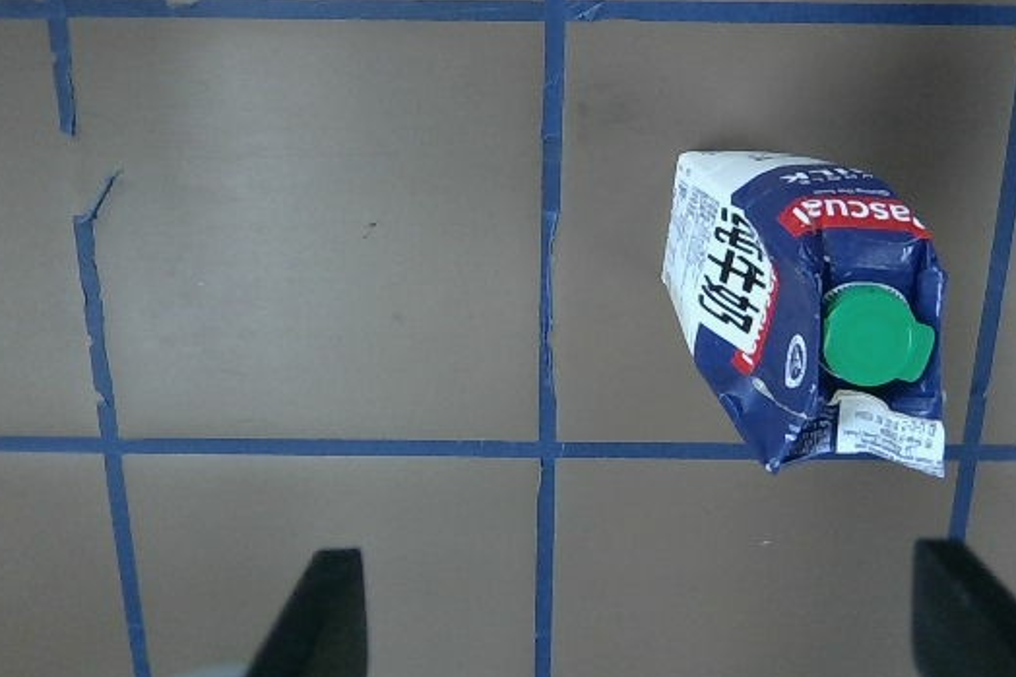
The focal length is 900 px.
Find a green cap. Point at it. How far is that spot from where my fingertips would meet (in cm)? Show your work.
Where the fingertips would meet: at (634, 569), depth ≈ 16.0 cm
Green cap: at (875, 344), depth ≈ 28.5 cm
Forward = object depth − fingertip depth = 28.5 − 16.0 = 12.5 cm
Right of the fingertips ≈ 8.5 cm
Down from the fingertips ≈ -2.4 cm
Straight-line distance = √(forward² + right² + down²) = √(12.5² + 8.5² + (-2.4)²) = 15.3 cm
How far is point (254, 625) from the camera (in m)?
0.535
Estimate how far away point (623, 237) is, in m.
0.474
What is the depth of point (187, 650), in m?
0.540
